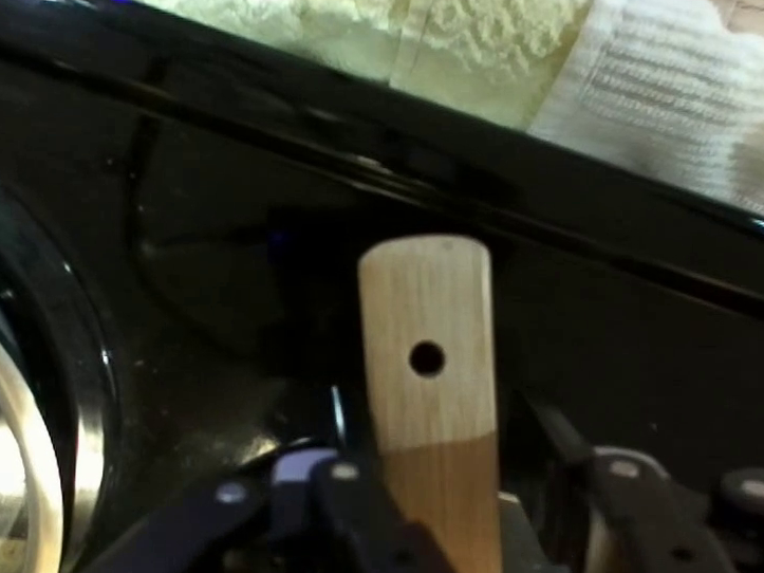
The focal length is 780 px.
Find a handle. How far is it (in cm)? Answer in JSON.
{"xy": [421, 274], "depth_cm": 15.0}
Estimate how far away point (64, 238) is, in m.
0.239
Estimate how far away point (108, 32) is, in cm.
22.3
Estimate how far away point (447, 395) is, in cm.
15.3
